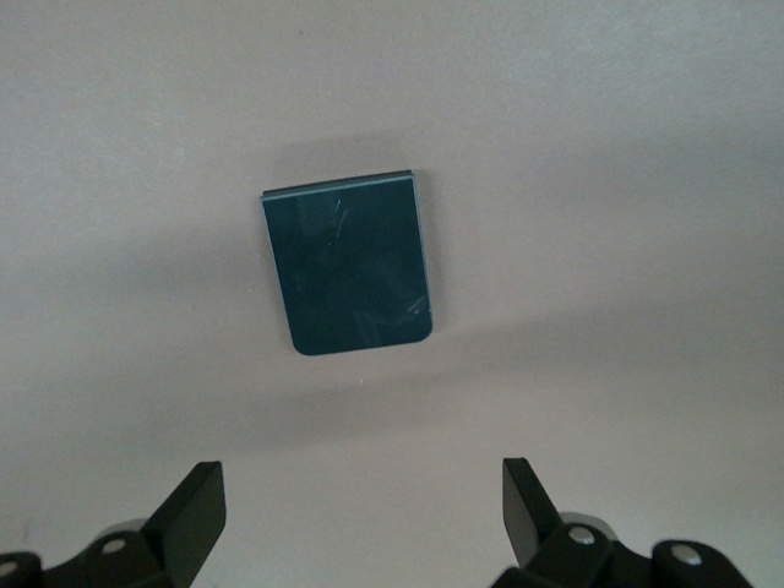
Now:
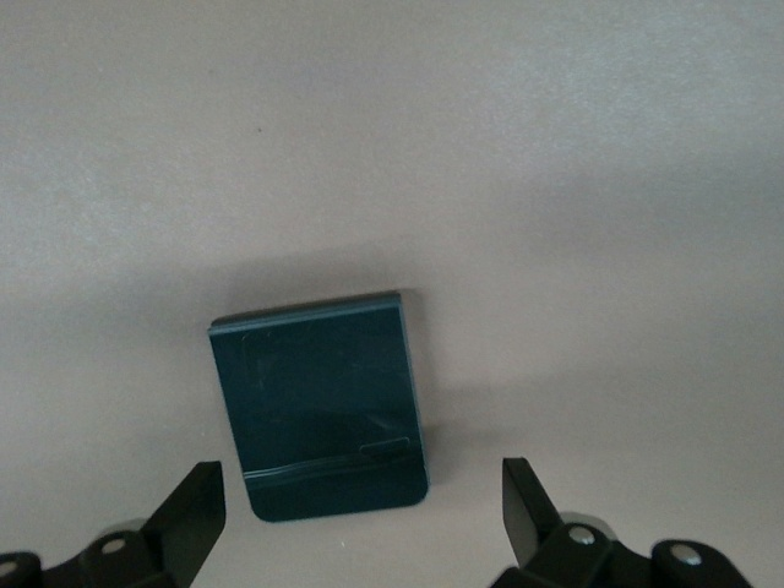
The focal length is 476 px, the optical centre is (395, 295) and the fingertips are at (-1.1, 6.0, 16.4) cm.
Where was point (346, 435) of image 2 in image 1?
[368, 285]
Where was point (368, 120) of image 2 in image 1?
[390, 27]
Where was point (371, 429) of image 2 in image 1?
[388, 281]
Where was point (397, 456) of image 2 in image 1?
[408, 303]
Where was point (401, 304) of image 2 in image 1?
[415, 178]
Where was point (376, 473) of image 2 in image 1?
[391, 315]
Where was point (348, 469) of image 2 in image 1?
[369, 313]
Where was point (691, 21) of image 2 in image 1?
out of view
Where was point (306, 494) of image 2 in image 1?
[336, 332]
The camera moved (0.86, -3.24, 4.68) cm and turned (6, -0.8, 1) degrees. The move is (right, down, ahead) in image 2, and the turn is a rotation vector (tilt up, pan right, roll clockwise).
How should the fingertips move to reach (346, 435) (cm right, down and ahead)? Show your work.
Match in image 1: (368, 285)
Lens distortion: small
With the camera's turn undone = (368, 285) rotated by (-6, 0.8, -1) degrees = (375, 335)
Disparity in y = 335 - 435 = -100 px
Pixels from centre = 335 - 295 = 40 px
Depth = (focal length * move down - pixels from centre * move ahead) / disparity = (476 * (-3.24) - 40 * 4.68) / (-100) = (-1542.24 - 187.2) / (-100) = -1729.44 / (-100) = 17.3 cm
Right of the camera = (x - centre x) * depth / focal length = (346 - 395) * 17.3 / 476 = -1.8 cm
Down from the camera = (y - centre y) * depth / focal length = (435 - 295) * 17.3 / 476 = 5.1 cm
From the fingertips = (right, down, depth) - fingertips = (-1.8, 5.1, 17.3) - (-1.1, 6.0, 16.4) = (-0.7, -0.9, 0.9) cm
Between the fingers? maybe
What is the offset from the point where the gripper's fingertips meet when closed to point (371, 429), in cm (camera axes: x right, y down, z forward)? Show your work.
Match in image 1: (388, 281)
Lens distortion: small
With the camera's turn undone = (388, 281) rotated by (-6, 0.8, -1) degrees = (395, 331)
Disparity in y = 331 - 429 = -98 px
Pixels from centre = 331 - 295 = 36 px
Depth = (focal length * move down - pixels from centre * move ahead) / disparity = (476 * (-3.24) - 36 * 4.68) / (-98) = (-1542.24 - 168.48) / (-98) = -1710.72 / (-98) = 17.5 cm
Right of the camera = (x - centre x) * depth / focal length = (371 - 395) * 17.5 / 476 = -0.9 cm
Down from the camera = (y - centre y) * depth / focal length = (429 - 295) * 17.5 / 476 = 4.9 cm
From the fingertips = (right, down, depth) - fingertips = (-0.9, 4.9, 17.5) - (-1.1, 6.0, 16.4) = (0.2, -1.1, 1.1) cm
Between the fingers? maybe
